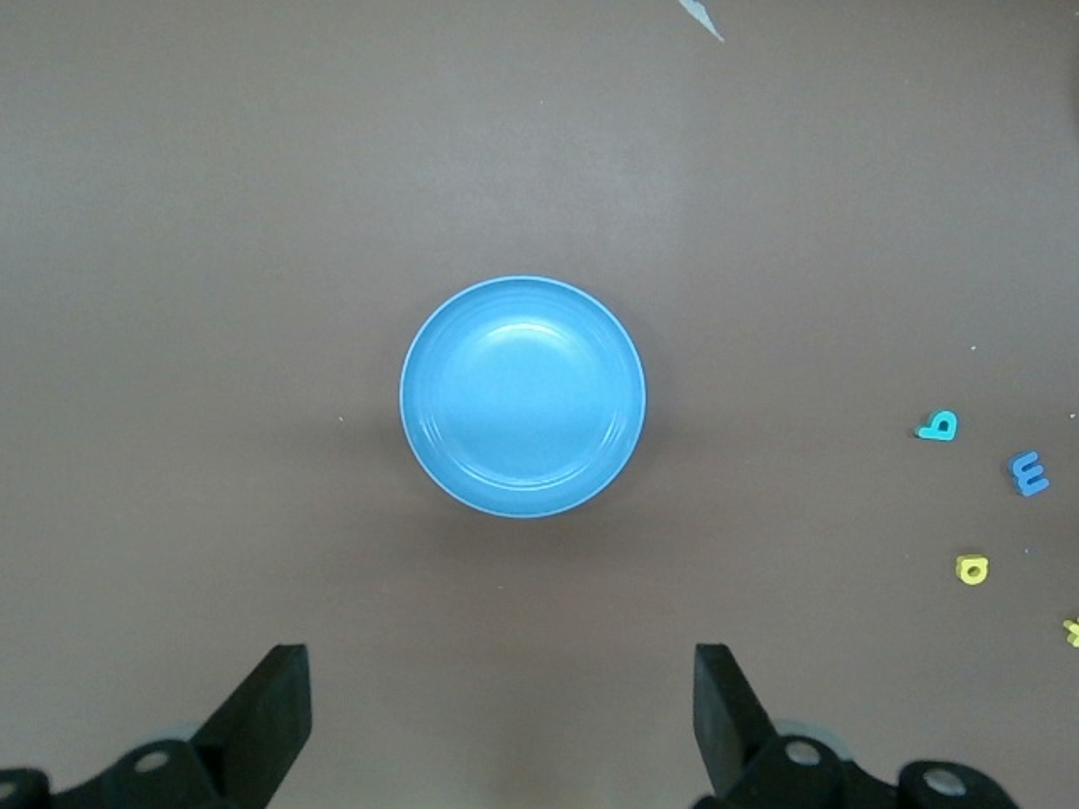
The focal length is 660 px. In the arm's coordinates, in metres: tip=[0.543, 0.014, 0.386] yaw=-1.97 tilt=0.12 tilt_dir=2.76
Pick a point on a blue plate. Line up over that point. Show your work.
Blue plate: pixel (523, 378)
Spot straight below the gripper: (531, 388)
Gap right in the image ≈ -0.006 m
Gap up in the image ≈ 0.008 m
Image right, in the arm's axes = (cos(yaw), sin(yaw)) = (cos(-1.97), sin(-1.97)) = (-0.389, -0.921)
Image up, in the arm's axes = (-sin(yaw), cos(yaw)) = (0.921, -0.389)
Move = gap right × image right + gap up × image up = -0.006 × (-0.389, -0.921) + 0.008 × (0.921, -0.389) = (0.010, 0.002) m
New position = tip + move = (0.543, 0.014) + (0.010, 0.002) = (0.553, 0.016) m
Distance to move = √(0.010² + 0.002²) = 0.010 m
Lined up before the move (within 0.02 m)? 0.010 < 0.02, so yes
